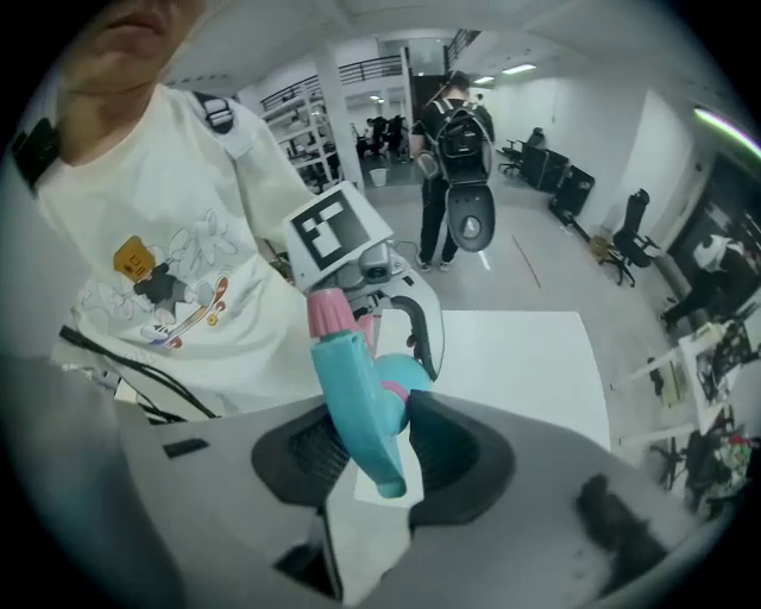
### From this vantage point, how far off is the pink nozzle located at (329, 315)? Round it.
around 6 centimetres

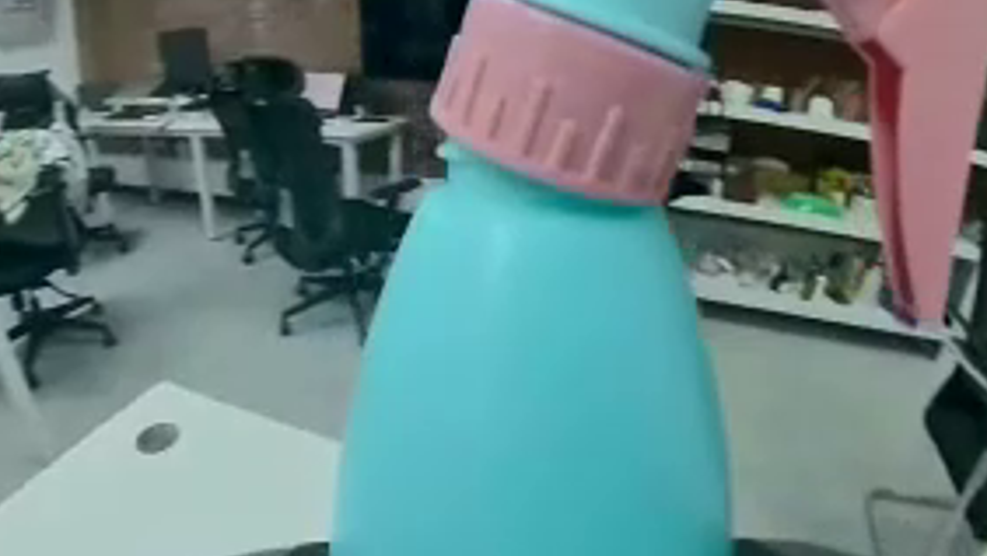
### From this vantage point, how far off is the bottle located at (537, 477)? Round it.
around 6 centimetres

